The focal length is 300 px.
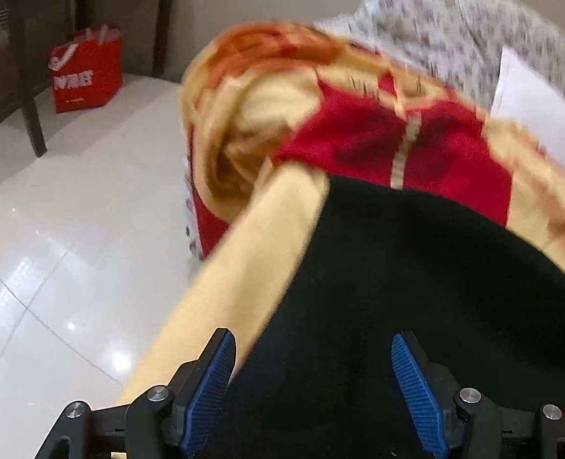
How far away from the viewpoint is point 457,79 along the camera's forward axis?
0.651 metres

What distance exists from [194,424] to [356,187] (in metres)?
0.187

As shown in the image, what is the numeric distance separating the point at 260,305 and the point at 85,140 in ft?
4.030

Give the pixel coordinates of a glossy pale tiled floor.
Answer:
[33,257]

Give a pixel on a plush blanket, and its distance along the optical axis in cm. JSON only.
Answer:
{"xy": [440, 158], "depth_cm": 26.2}

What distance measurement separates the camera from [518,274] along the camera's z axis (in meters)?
0.170

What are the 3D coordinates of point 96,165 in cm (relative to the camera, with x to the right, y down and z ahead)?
(-67.6, -24.9, 93.4)

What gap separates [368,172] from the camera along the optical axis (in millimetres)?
264

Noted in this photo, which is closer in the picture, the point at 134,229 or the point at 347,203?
the point at 347,203

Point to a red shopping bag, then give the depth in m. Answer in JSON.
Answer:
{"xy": [86, 71], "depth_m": 0.987}

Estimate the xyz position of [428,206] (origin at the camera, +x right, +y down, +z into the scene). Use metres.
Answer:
(0.102, -0.018, 0.196)

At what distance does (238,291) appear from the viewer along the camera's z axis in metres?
0.178

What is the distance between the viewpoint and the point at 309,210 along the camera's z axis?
0.234m

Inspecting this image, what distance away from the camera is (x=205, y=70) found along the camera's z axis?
362mm

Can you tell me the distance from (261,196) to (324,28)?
28.15 inches

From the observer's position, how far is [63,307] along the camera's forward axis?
2.030ft

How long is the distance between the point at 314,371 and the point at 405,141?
8.76 inches

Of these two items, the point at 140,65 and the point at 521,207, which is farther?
the point at 140,65

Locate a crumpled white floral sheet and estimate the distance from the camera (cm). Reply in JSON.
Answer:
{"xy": [503, 37], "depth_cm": 56.5}

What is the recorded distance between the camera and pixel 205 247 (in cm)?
50.1

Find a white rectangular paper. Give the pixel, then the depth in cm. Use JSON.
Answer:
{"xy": [543, 111], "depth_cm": 52.9}

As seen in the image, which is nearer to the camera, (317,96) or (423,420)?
(423,420)
